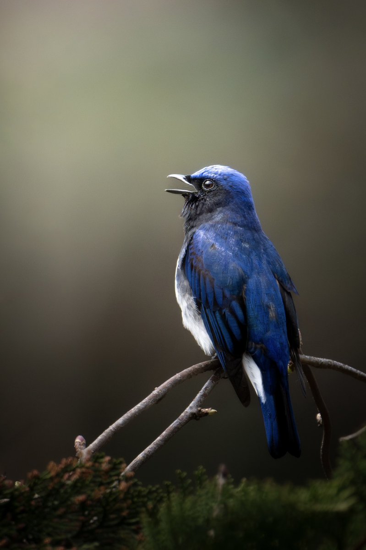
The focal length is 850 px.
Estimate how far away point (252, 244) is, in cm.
50.2
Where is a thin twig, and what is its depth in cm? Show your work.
Pixel: (147, 404)
Opposite edges: (79, 456), (215, 358)
Apparent size = sqrt((215 - 79)^2 + (456 - 358)^2) = 168 px
Real size: about 7.0 cm
Distance from the camera = focal length * real size / apparent size = 850 * 7.0 / 168 = 35.4 cm
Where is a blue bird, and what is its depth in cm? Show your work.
Pixel: (238, 297)
Opposite edges: (203, 169), (285, 453)
Apparent size = sqrt((285 - 203)^2 + (453 - 169)^2) = 296 px
Real size: about 16.8 cm
Distance from the camera = focal length * real size / apparent size = 850 * 16.8 / 296 = 48.2 cm
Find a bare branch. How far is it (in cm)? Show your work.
Pixel: (187, 412)
Opposite edges: (75, 440), (365, 381)
Apparent size = sqrt((365 - 75)^2 + (440 - 381)^2) = 296 px
Real size: about 12.9 cm
Distance from the camera = focal length * real size / apparent size = 850 * 12.9 / 296 = 37.0 cm
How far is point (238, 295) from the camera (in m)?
0.475
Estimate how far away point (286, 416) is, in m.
0.433
